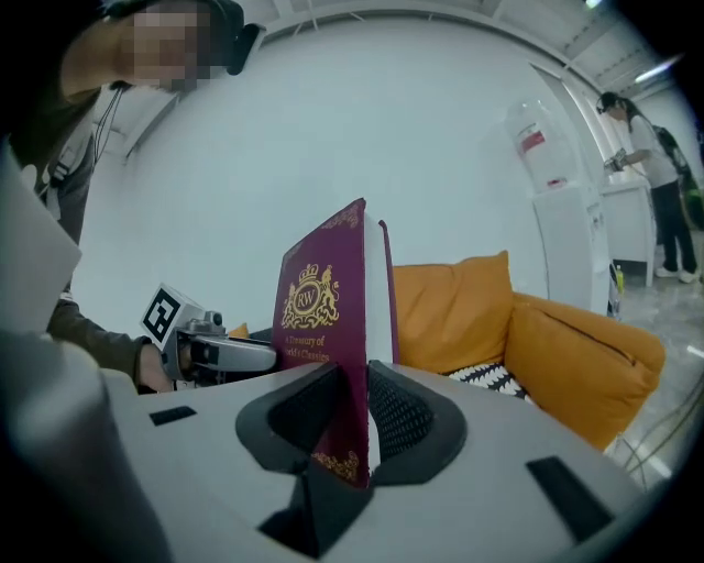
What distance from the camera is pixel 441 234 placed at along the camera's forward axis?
62.8 centimetres

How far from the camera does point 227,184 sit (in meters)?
0.66

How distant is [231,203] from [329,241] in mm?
855

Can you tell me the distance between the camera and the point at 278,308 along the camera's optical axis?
17.1cm

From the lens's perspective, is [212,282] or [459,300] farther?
[212,282]

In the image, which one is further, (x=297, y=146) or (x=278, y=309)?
(x=297, y=146)

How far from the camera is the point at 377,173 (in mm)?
619

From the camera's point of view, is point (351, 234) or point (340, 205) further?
point (340, 205)

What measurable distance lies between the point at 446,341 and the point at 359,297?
41.9 centimetres

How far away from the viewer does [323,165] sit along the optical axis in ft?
2.08

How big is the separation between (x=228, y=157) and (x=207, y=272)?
62.8 cm

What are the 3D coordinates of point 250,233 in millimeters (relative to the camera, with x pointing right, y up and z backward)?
(-473, 216, -682)

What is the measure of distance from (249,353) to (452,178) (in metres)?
0.87

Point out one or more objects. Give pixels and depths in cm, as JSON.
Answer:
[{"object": "book", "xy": [325, 309], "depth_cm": 13.0}]

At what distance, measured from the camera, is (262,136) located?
624 millimetres

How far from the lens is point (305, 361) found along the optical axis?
0.13 metres

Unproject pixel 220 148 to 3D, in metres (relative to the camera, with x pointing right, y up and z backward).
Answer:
(-0.745, 0.741, -0.638)

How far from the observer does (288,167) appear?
2.110 feet
